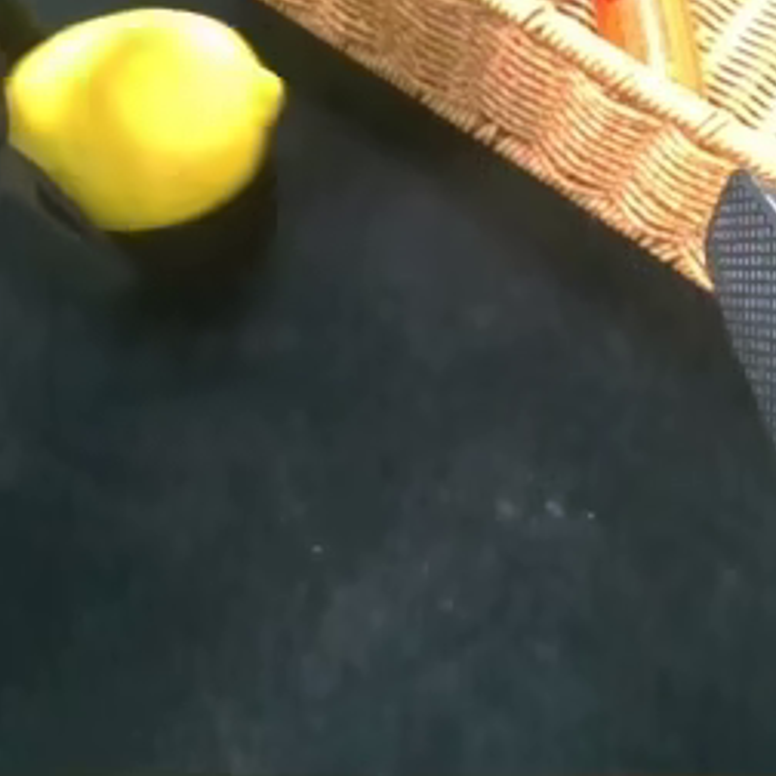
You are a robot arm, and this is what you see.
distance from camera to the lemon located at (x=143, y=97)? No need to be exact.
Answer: Around 0.28 m.
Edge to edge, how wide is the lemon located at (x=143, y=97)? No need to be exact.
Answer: About 0.07 m across.
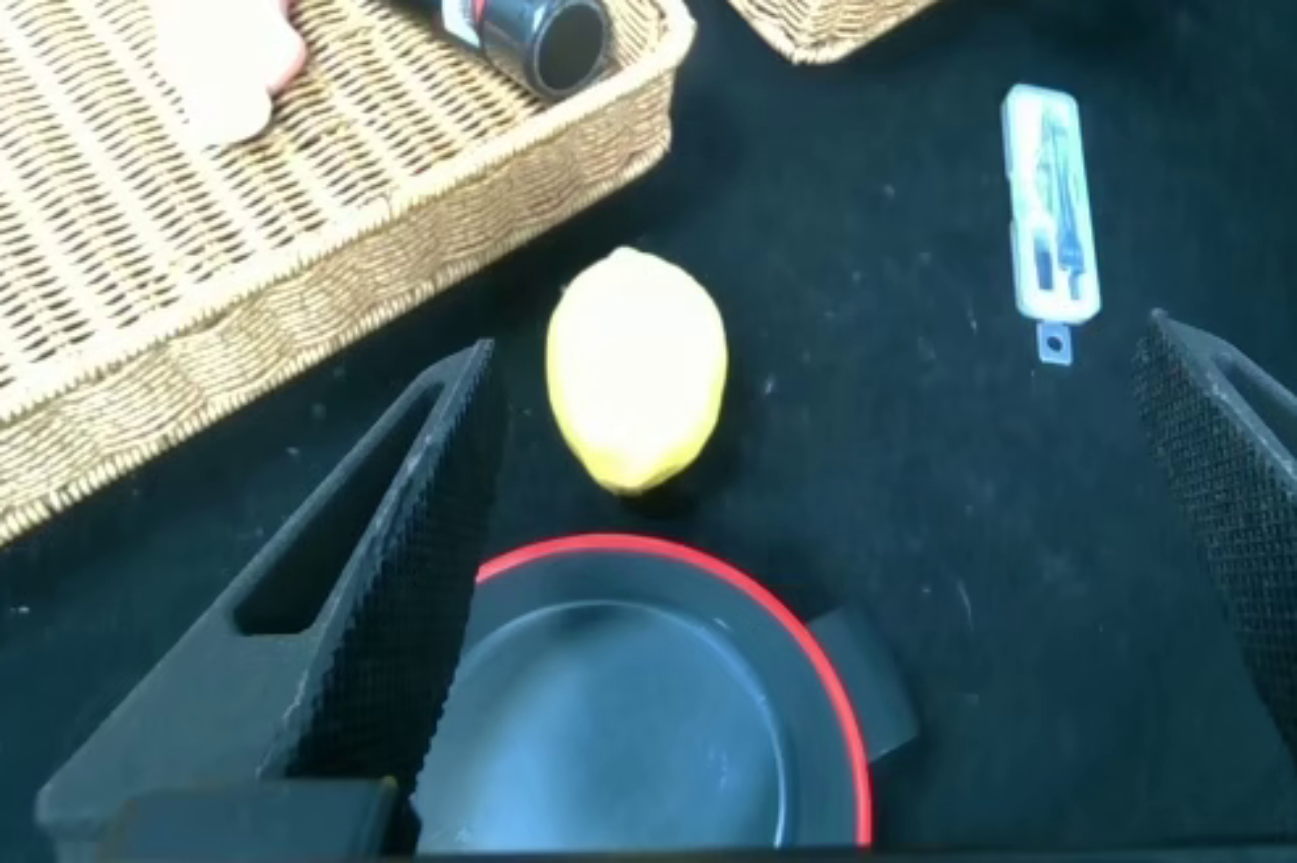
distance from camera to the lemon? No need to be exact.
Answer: Around 0.29 m.
